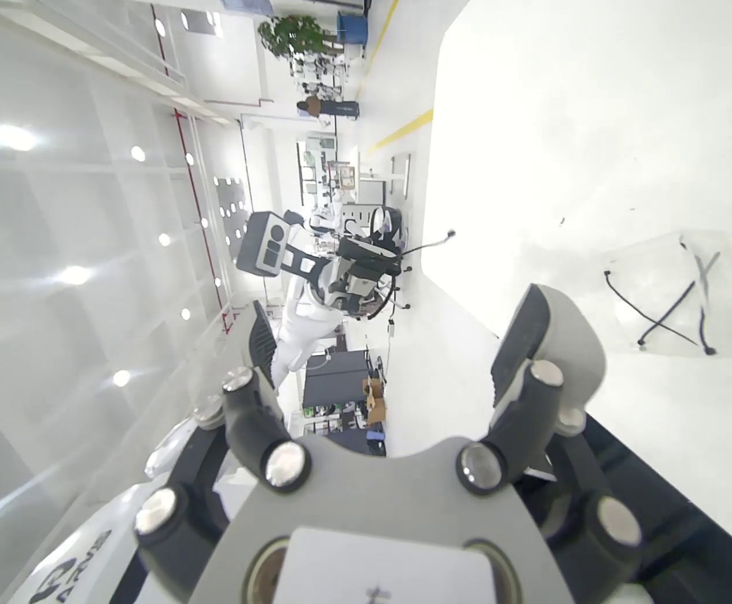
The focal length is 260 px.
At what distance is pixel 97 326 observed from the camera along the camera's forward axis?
427.1 cm

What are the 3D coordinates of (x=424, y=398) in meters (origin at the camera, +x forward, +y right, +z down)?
(2.839, 0.651, 1.033)

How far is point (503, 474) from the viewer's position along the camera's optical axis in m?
0.057

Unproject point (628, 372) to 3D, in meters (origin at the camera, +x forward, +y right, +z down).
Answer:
(0.244, 0.265, 0.070)

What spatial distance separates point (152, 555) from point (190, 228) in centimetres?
774.3

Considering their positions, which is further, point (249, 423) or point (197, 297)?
point (197, 297)

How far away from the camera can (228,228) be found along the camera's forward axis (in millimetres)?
7086

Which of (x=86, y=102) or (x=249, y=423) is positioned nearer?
(x=249, y=423)

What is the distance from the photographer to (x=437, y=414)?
2.474m

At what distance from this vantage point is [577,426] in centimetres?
6.7

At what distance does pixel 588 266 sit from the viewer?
272 millimetres

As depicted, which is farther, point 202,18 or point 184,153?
point 184,153

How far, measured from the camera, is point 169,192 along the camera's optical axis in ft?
18.679

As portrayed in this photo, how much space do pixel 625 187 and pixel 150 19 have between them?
7.946 metres

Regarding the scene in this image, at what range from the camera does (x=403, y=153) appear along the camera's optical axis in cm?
289.1

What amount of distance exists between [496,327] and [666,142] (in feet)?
1.033

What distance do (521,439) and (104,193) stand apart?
20.869 feet
